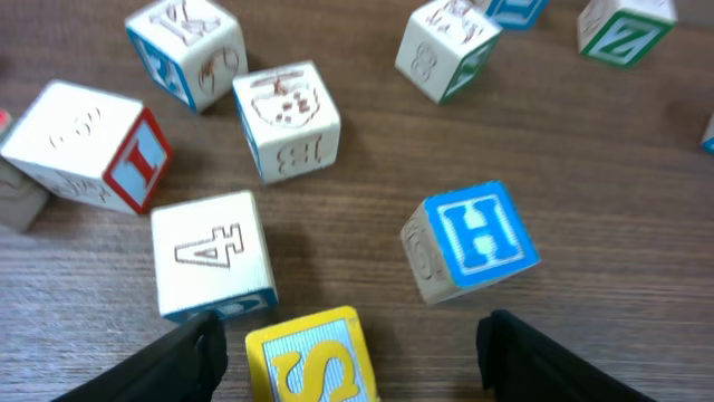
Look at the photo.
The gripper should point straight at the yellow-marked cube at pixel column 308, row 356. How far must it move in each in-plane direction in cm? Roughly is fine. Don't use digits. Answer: Left by one centimetre, down by zero centimetres
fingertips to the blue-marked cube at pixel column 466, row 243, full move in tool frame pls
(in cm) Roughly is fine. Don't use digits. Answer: Right by three centimetres, up by one centimetre, forward by two centimetres
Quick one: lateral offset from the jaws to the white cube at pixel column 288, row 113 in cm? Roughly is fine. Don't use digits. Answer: Left by two centimetres
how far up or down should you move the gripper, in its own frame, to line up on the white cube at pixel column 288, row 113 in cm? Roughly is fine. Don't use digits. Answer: Up by five centimetres
